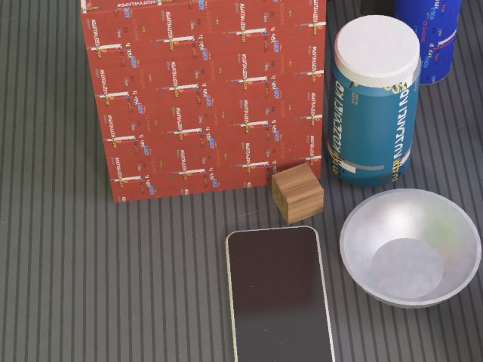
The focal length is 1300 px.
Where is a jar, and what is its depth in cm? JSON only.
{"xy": [373, 100], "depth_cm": 96.0}
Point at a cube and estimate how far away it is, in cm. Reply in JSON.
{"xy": [297, 193], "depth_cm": 101.3}
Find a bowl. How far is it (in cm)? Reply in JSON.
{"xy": [410, 247], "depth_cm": 101.2}
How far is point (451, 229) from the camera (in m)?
1.00
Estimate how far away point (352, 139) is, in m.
1.00
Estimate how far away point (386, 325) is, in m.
0.97
